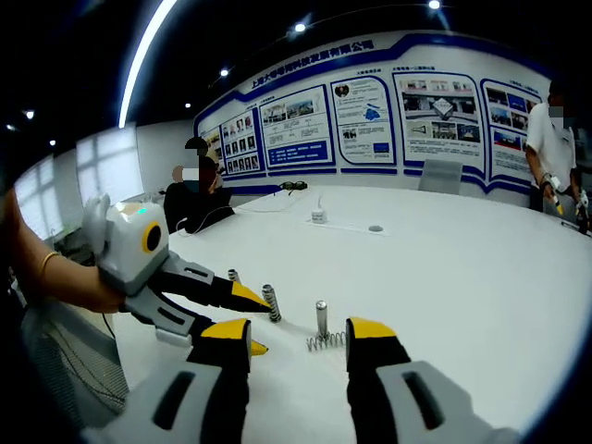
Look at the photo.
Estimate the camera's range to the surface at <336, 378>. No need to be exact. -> About 0.15 m.
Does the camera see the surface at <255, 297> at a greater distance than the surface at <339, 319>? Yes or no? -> No.
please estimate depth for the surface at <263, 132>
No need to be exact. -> About 2.77 m.
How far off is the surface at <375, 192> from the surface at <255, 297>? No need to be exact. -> About 0.85 m.
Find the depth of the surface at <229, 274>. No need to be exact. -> About 0.27 m.
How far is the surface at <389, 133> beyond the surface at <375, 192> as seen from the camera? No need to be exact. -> About 0.86 m.
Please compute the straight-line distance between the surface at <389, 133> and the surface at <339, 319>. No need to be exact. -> About 2.12 m.
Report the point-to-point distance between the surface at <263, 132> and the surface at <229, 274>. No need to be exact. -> About 2.99 m.
